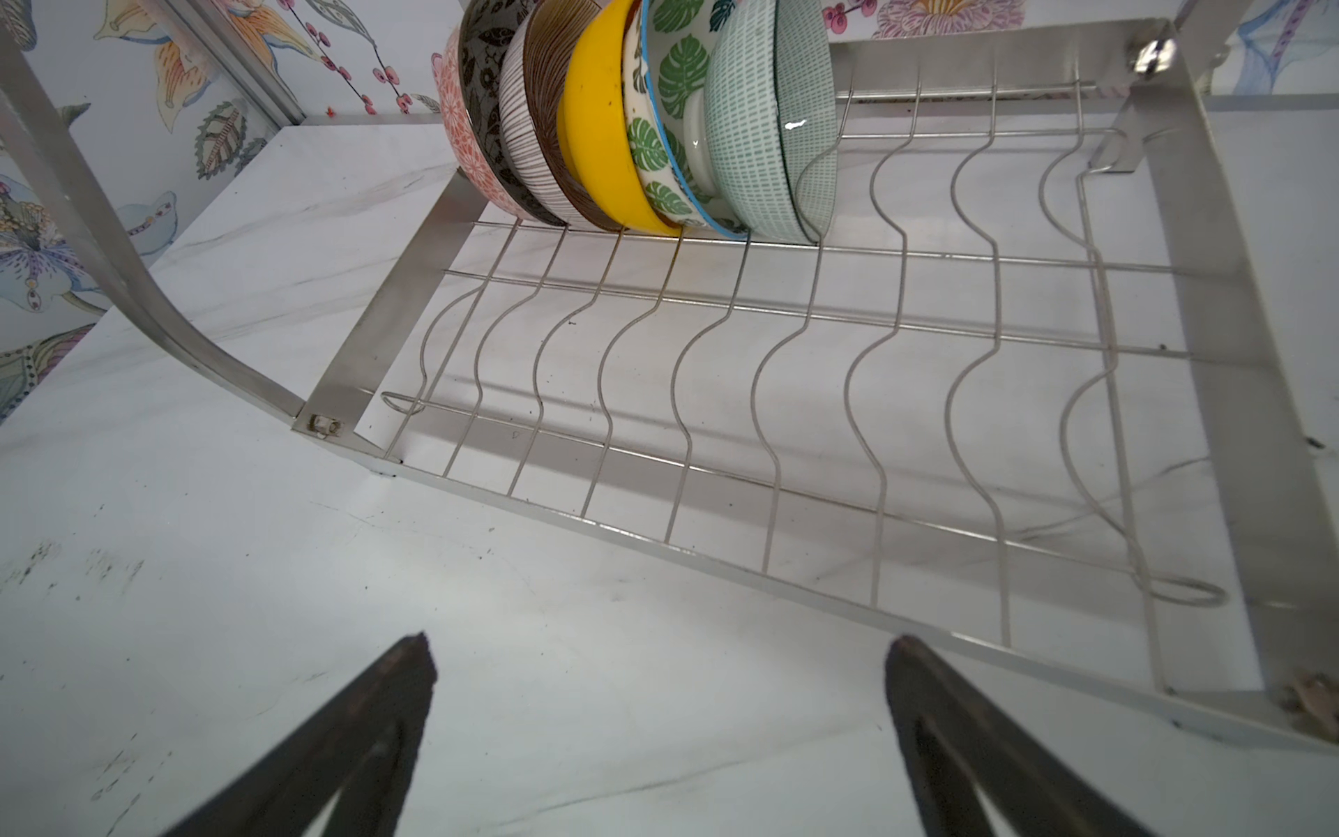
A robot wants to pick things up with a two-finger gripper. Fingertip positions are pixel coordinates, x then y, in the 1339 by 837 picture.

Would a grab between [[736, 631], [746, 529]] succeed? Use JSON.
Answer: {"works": true}

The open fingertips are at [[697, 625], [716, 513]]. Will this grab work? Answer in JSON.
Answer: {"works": true}

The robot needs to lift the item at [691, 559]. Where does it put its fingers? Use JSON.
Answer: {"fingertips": [[695, 597], [709, 534]]}

